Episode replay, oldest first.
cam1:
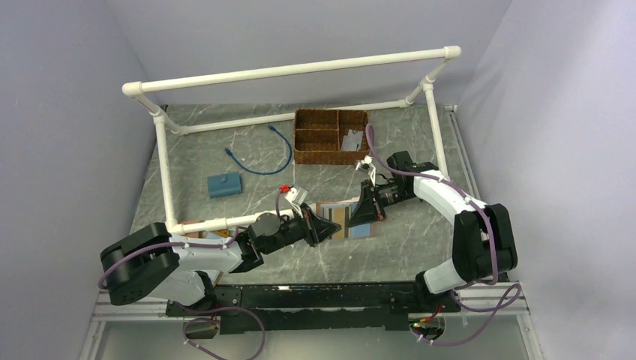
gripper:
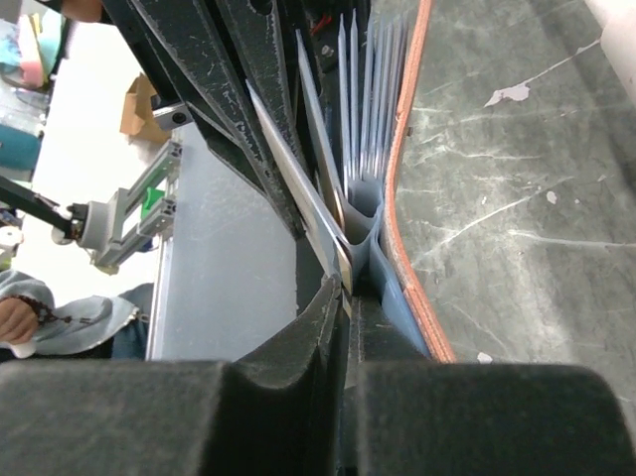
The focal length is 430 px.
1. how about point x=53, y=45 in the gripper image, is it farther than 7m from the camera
nope
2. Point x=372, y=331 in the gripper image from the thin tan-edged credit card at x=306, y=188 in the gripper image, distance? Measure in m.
0.06m
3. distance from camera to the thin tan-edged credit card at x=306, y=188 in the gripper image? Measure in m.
0.14m
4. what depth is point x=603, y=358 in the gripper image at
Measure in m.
0.20m
